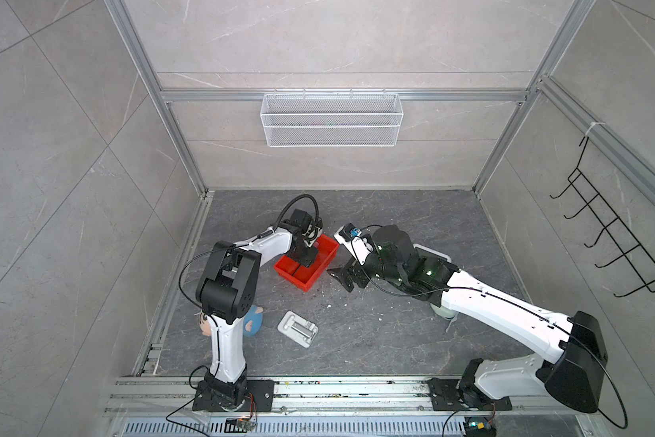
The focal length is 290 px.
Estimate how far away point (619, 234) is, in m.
0.687
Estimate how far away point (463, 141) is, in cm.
110.2
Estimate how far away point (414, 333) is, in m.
0.860
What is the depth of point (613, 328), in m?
0.697
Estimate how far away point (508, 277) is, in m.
0.979
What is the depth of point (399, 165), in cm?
119.0
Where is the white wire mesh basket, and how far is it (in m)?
(283, 122), 0.907 m
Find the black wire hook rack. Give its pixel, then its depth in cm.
(632, 248), 63.7 cm
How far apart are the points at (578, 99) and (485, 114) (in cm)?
26.1
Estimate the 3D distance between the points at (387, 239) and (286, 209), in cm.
31.9
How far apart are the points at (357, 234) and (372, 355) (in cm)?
40.2
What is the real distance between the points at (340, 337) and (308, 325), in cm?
10.1
